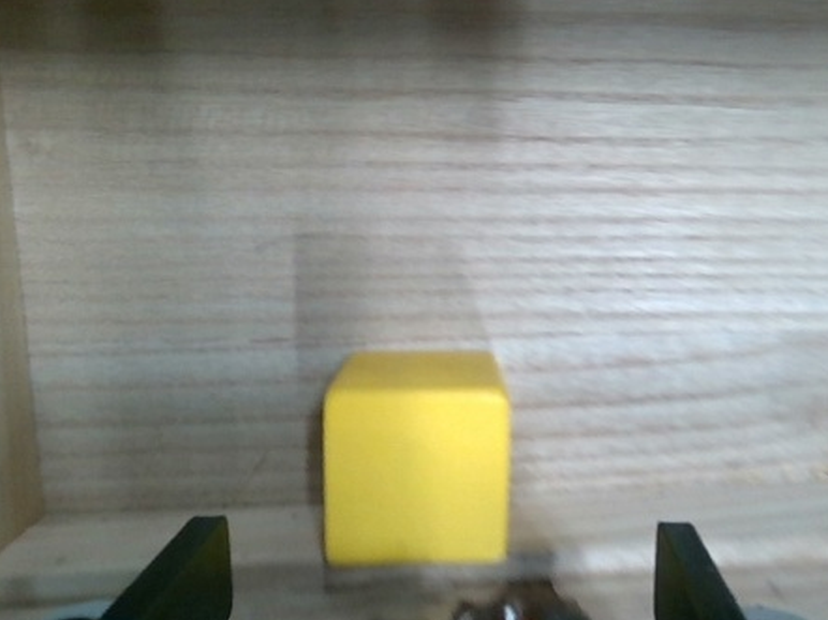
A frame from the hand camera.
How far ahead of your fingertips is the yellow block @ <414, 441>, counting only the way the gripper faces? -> 1.3 inches ahead.
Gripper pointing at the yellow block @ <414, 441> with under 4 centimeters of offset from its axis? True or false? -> True.
